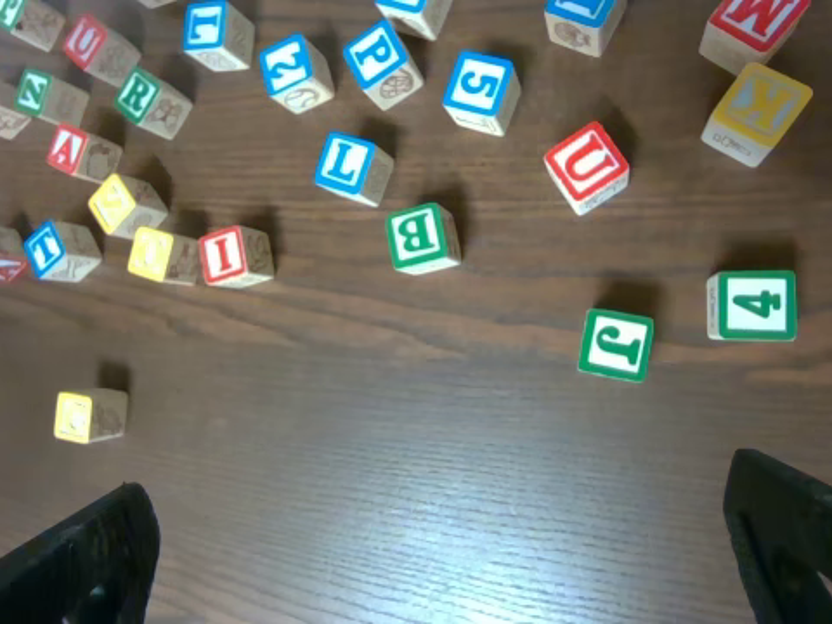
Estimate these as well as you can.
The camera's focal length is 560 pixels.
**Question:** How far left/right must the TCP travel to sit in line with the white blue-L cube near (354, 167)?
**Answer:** left: 0.038m

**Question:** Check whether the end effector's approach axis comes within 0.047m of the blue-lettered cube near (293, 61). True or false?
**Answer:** false

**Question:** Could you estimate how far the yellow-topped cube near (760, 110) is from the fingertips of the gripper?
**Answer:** about 0.245m

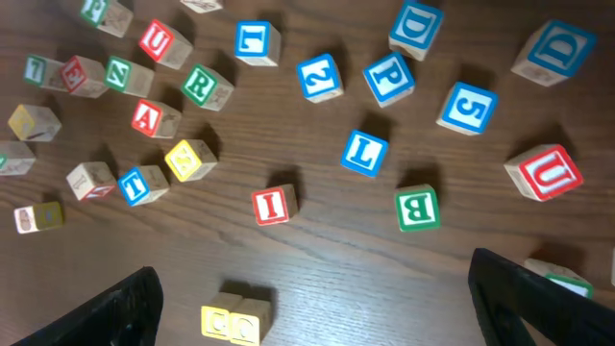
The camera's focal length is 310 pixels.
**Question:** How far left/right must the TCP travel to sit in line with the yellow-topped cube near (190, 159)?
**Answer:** left: 0.107m

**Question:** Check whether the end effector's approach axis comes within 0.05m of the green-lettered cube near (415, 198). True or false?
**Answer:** false

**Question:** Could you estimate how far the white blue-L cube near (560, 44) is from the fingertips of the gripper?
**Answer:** about 0.236m

